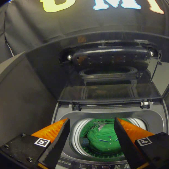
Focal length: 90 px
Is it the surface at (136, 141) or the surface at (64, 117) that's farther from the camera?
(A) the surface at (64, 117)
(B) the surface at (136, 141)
A

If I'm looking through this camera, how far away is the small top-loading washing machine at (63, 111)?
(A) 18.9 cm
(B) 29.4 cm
B

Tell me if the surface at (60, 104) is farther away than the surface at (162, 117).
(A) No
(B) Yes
B

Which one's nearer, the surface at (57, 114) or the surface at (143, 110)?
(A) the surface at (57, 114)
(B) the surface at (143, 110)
B

